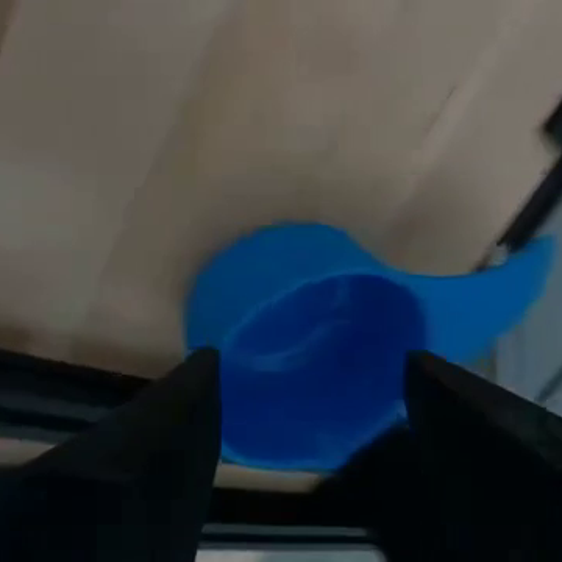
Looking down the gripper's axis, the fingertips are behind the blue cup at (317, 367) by 3.2 in.
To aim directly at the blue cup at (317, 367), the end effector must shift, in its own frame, down.
